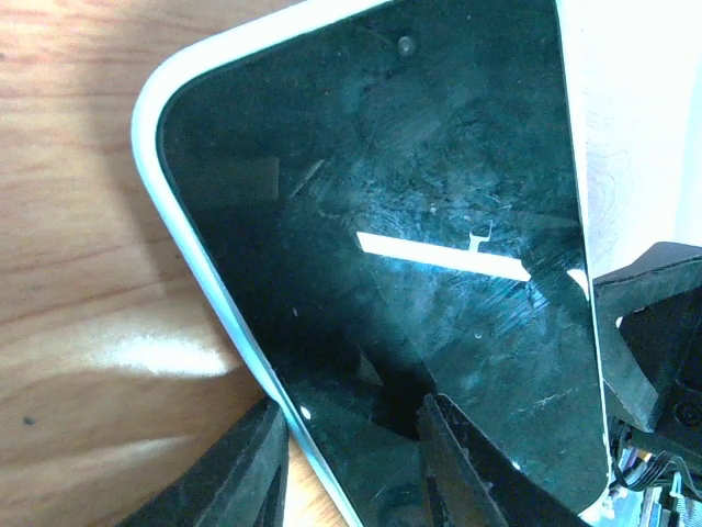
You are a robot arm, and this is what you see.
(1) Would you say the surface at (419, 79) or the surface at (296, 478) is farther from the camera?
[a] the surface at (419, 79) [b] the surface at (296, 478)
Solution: [b] the surface at (296, 478)
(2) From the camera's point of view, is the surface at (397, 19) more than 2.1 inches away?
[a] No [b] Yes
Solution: [b] Yes
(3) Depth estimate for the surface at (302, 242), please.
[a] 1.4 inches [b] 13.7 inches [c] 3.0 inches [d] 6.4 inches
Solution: [c] 3.0 inches
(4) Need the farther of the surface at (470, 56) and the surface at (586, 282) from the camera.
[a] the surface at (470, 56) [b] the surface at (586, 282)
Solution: [b] the surface at (586, 282)
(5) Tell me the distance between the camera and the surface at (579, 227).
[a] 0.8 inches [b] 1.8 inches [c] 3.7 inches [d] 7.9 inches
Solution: [c] 3.7 inches
